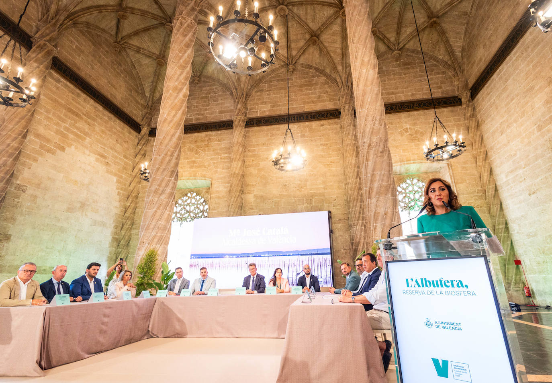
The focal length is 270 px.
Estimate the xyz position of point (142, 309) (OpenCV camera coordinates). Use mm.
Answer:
(-1931, 1697, 3820)

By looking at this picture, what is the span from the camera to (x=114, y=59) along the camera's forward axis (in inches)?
432

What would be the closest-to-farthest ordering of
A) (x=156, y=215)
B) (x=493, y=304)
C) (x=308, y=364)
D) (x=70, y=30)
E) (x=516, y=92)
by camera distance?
(x=493, y=304) < (x=308, y=364) < (x=156, y=215) < (x=516, y=92) < (x=70, y=30)

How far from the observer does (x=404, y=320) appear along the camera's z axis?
4.34 feet

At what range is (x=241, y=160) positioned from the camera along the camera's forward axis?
10625 mm

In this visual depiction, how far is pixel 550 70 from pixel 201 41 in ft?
37.8

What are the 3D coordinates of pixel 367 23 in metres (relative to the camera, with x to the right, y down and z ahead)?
(2.04, -3.76, 5.92)

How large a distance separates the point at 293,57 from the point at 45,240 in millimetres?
11302

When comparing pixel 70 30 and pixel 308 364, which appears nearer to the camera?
pixel 308 364

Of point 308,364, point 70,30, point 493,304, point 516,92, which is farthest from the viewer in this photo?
point 70,30

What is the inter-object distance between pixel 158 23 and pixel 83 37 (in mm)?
2793

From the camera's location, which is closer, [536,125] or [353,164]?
[536,125]

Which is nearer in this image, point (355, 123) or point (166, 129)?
point (166, 129)

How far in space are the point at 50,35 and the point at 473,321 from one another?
1148 cm

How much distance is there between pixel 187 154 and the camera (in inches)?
456

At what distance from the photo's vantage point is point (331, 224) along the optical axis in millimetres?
9234

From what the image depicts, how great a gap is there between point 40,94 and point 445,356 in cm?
1094

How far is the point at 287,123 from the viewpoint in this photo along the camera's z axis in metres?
11.2

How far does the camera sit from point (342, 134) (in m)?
10.4

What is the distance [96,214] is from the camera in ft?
31.1

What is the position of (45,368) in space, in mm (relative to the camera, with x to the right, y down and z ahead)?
(-2218, 1698, 2547)

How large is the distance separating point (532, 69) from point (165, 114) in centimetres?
955

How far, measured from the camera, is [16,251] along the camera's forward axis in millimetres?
6988
